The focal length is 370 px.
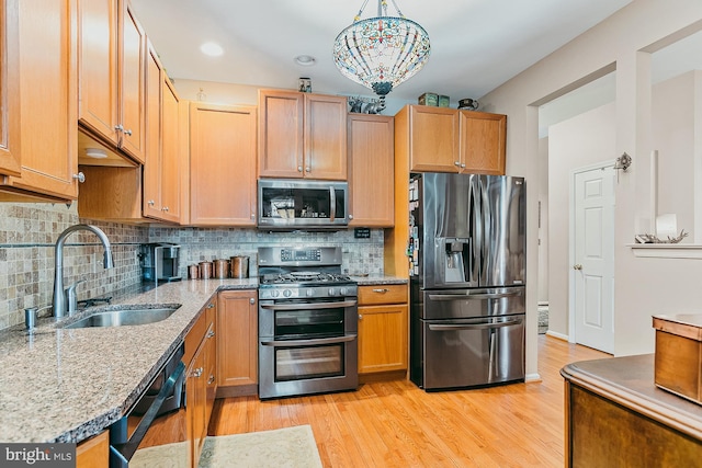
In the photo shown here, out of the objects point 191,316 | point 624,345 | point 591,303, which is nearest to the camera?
point 191,316

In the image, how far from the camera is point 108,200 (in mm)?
2018

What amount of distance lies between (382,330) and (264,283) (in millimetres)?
1072

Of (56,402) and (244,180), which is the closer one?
(56,402)

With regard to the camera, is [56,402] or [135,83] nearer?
[56,402]

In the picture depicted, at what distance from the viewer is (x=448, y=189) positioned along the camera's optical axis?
122 inches

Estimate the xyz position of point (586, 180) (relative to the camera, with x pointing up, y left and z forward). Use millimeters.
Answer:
(650, -2846, 4500)

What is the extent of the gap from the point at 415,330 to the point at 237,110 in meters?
2.45

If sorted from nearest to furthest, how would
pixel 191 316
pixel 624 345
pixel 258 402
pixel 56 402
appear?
pixel 56 402
pixel 191 316
pixel 624 345
pixel 258 402

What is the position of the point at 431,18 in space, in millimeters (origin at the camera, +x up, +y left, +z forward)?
(1429, -533, 2461)

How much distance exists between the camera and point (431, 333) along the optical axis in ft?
10.1

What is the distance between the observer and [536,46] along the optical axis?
2.84 meters

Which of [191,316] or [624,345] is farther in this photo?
[624,345]

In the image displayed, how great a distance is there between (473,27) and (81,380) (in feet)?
9.42

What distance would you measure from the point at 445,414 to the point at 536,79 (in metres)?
2.78

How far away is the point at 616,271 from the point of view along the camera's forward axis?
2350 mm

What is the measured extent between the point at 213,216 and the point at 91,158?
1.45 metres

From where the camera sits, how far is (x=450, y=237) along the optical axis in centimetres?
309

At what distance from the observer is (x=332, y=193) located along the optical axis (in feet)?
10.9

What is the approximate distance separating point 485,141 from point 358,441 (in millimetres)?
2733

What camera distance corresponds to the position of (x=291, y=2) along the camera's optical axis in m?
2.31

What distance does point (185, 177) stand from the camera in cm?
311

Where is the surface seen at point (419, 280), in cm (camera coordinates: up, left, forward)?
(-38, -57, 310)
